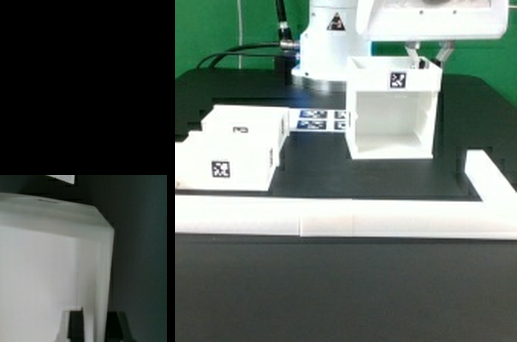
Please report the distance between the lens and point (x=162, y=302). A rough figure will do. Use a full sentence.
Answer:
The image puts point (x=162, y=302) at a depth of 20 cm.
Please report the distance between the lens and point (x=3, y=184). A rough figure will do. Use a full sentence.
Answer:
The image puts point (x=3, y=184) at a depth of 17 cm.
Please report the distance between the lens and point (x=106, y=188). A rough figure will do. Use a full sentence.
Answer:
The image puts point (x=106, y=188) at a depth of 17 cm.
